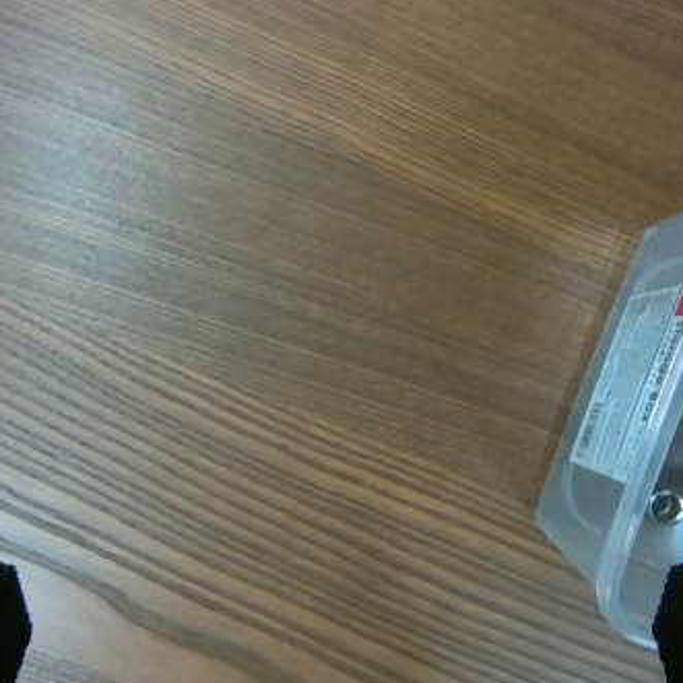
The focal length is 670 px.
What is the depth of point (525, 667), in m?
0.333
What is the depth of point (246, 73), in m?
0.308
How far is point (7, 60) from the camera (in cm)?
29.9
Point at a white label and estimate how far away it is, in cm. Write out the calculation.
Location: (657, 314)
Opposite edges: (597, 471), (665, 289)
Apparent size = √((665 − 597)² + (471 − 289)²) = 194 px
Actual size ≈ 7.7 cm
Depth = focal length × actual size ÷ apparent size = 670 × 7.7 ÷ 194 = 26.6 cm
